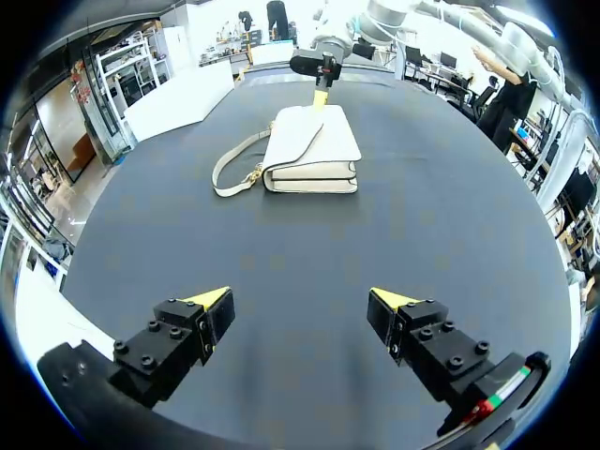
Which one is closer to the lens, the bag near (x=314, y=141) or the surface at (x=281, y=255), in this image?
The surface at (x=281, y=255)
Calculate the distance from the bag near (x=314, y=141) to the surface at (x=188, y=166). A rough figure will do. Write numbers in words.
Twenty-seven centimetres
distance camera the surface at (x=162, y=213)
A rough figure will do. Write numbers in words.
Twenty-nine centimetres
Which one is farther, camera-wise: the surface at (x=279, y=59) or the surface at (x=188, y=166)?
The surface at (x=279, y=59)
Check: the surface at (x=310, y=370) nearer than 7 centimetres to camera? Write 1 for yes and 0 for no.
0
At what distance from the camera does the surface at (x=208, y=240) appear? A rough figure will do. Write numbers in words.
Twenty-five centimetres
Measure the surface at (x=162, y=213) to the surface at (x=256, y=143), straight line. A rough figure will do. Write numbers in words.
Twenty-three centimetres
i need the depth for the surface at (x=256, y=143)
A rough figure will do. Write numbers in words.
Thirty-nine centimetres
